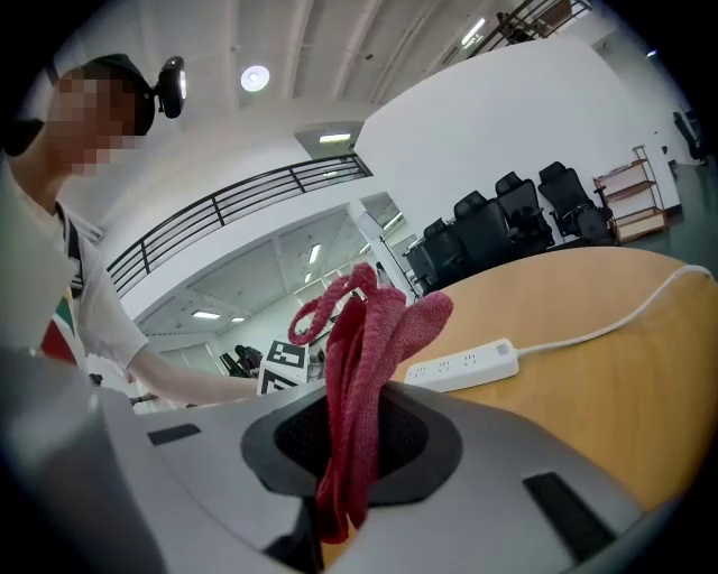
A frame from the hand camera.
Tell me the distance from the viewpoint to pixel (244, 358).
I'd estimate 109.4 in.
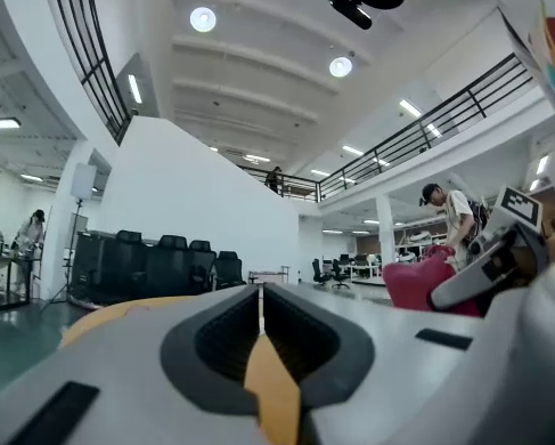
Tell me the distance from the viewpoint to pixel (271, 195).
I'd estimate 159.3 in.
